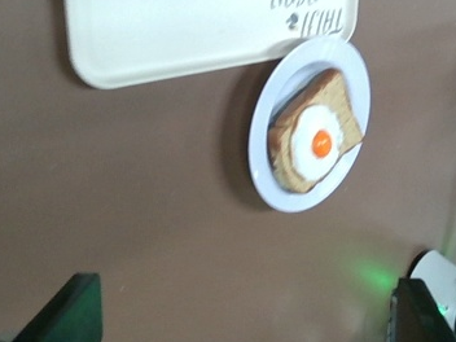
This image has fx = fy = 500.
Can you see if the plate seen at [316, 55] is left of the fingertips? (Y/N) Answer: N
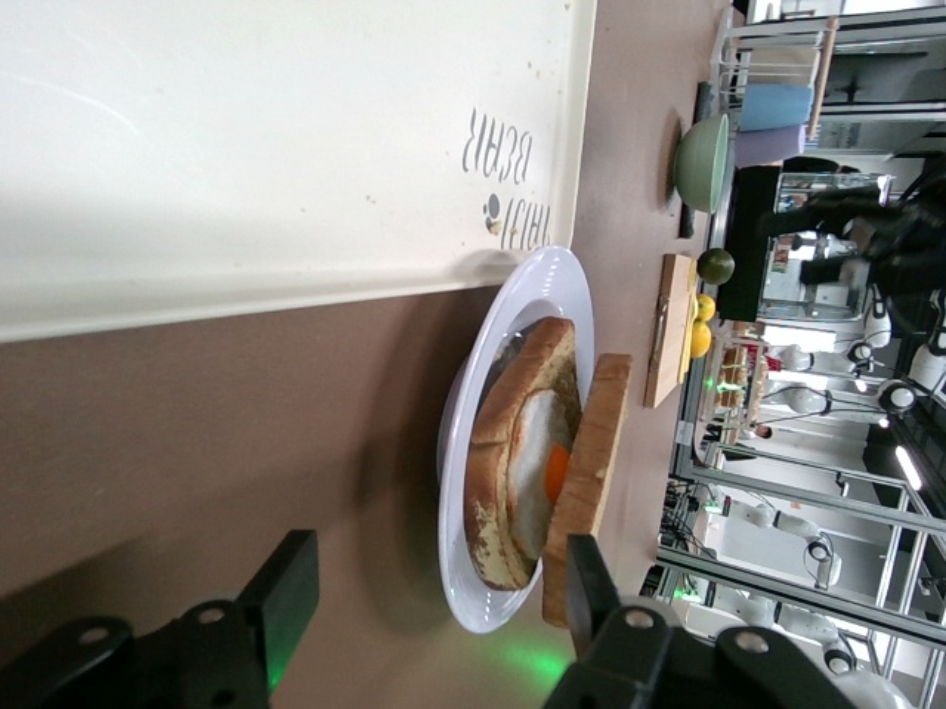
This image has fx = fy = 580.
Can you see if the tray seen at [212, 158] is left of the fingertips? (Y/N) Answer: Y
